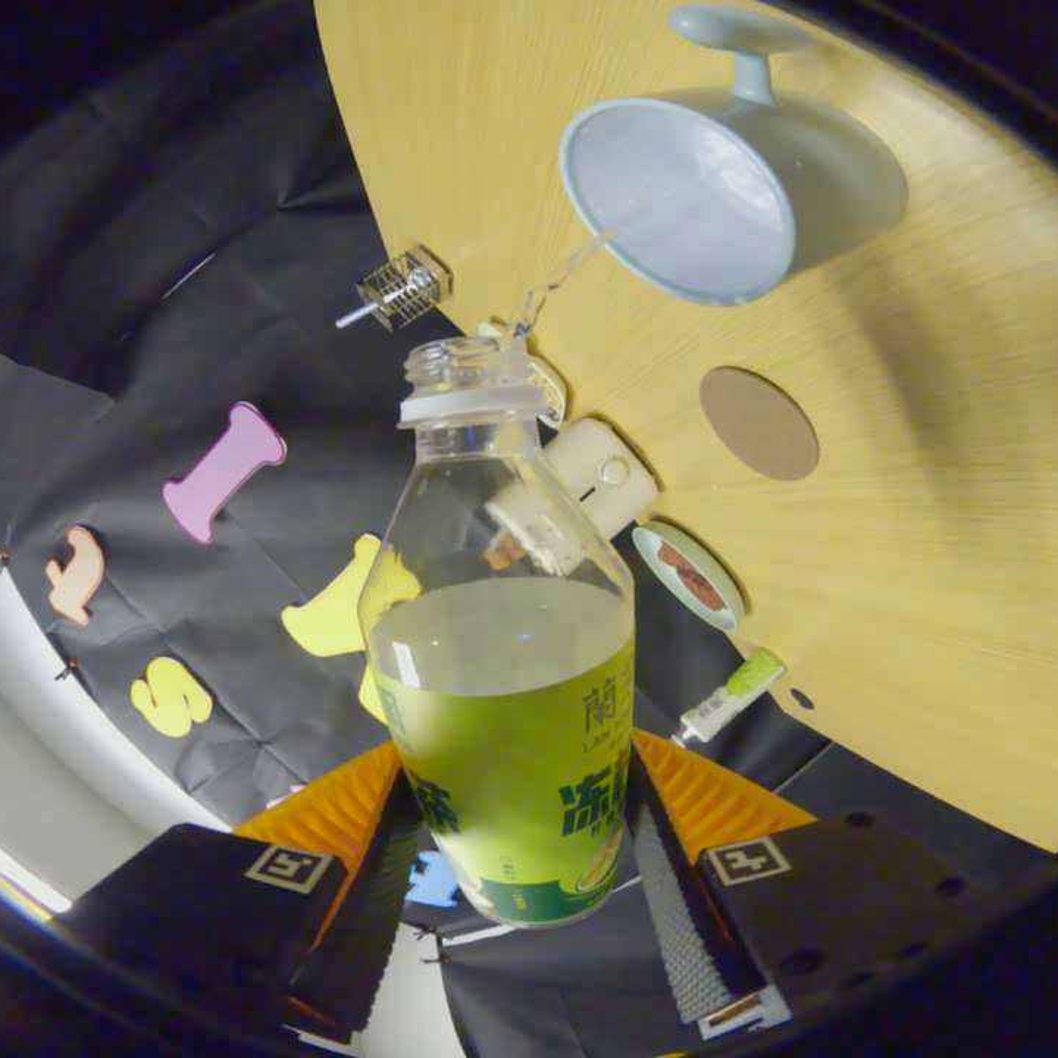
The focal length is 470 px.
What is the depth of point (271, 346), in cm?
70.0
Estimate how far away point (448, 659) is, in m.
0.075
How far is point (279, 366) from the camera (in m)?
0.709
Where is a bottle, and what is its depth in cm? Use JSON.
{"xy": [494, 607], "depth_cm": 7.6}
